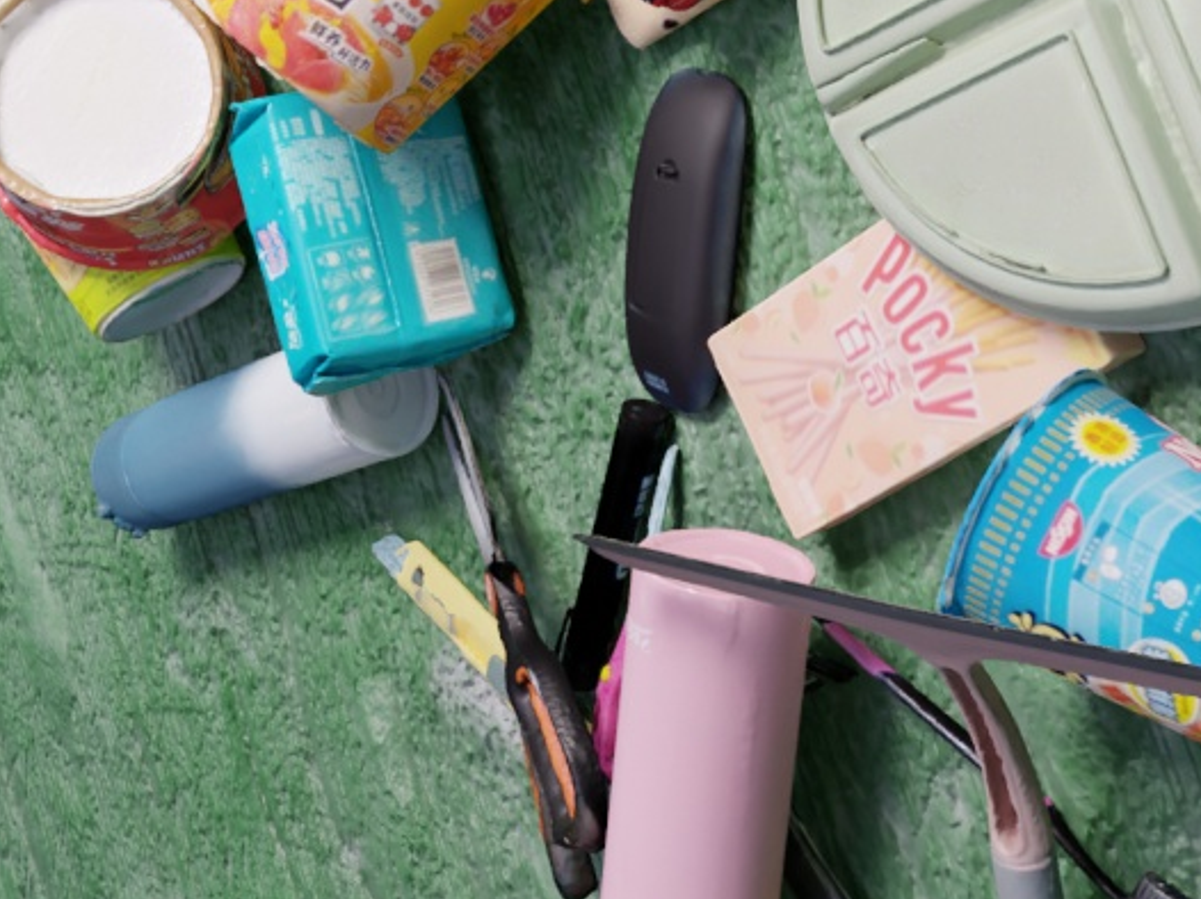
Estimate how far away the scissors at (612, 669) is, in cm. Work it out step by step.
Edges: (673, 444), (602, 769)
True span across the view ≈ 13.1 cm
Apparent span = √((673 − 602)² + (769 − 444)²) = 333 px
Focal length ≈ 2100 px
Depth = focal length × true span ÷ apparent span = 2100 × 13.1 ÷ 333 = 82.6 cm
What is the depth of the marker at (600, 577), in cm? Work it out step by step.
Edges: (654, 402), (573, 690)
True span across the view ≈ 12.3 cm
Apparent span = √((654 − 573)² + (690 − 402)²) = 299 px
Depth = focal length × true span ÷ apparent span = 2100 × 12.3 ÷ 299 = 86.4 cm
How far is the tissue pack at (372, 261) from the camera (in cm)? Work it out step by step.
Edges: (289, 92), (366, 383)
True span across the view ≈ 12.7 cm
Apparent span = √((366 − 289)² + (383 − 92)²) = 301 px
Depth = focal length × true span ÷ apparent span = 2100 × 12.7 ÷ 301 = 88.6 cm
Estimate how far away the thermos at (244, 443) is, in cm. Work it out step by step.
Edges: (90, 483), (437, 377)
True span across the view ≈ 17.1 cm
Apparent span = √((437 − 90)² + (483 − 377)²) = 363 px
Depth = focal length × true span ÷ apparent span = 2100 × 17.1 ÷ 363 = 98.9 cm
